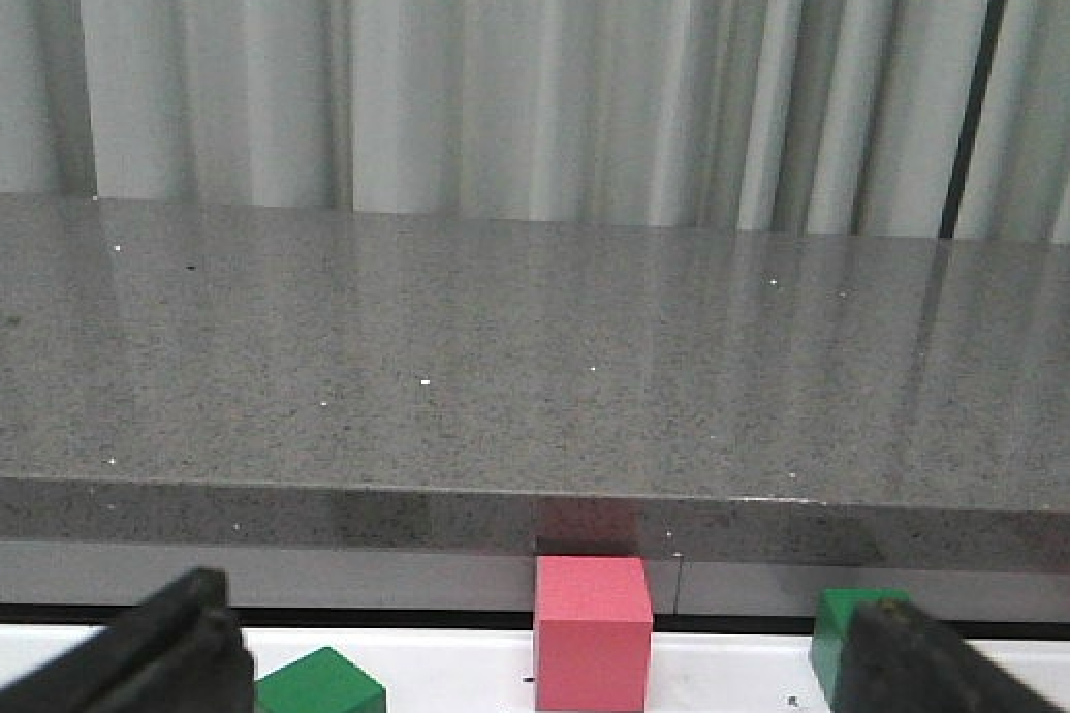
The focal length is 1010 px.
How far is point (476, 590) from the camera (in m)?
0.601
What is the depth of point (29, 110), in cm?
108.5
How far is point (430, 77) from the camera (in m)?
1.089
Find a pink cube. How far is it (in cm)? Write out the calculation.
Location: (591, 602)
Endpoints: (593, 556), (593, 709)
Span in the image = 709 - 556 = 153 px
Actual span: about 8.2 cm
Distance from the camera = focal length * actual span / span in the image = 1010 * 8.2 / 153 = 54.1 cm
